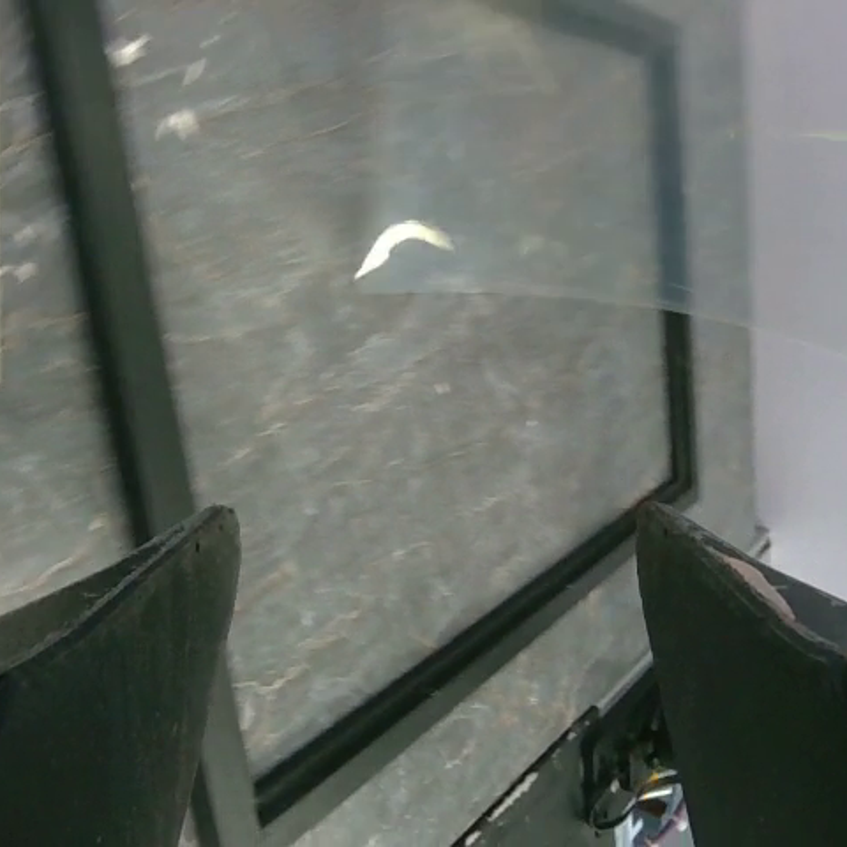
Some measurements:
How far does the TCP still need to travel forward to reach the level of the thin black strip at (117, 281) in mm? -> ~91mm
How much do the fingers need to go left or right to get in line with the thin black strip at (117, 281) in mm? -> left: 91mm
